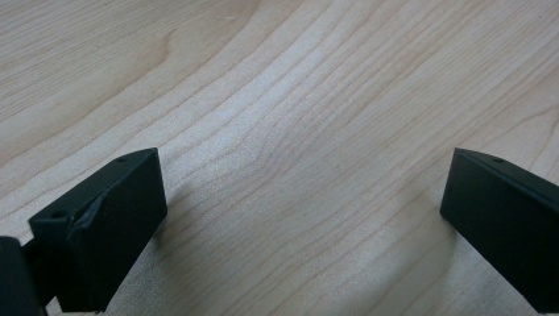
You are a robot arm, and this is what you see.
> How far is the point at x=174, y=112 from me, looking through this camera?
15.0 centimetres
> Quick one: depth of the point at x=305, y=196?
13.2 centimetres
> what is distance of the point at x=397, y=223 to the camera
12.7 centimetres
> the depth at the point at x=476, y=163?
8.2 centimetres
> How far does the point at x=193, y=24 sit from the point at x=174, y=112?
6.4 centimetres
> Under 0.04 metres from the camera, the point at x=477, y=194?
no
